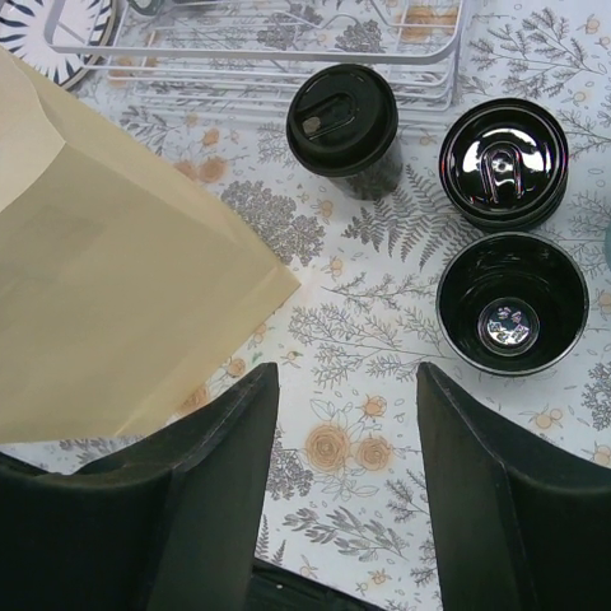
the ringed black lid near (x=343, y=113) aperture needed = 3.3 in
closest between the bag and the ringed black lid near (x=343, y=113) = The bag
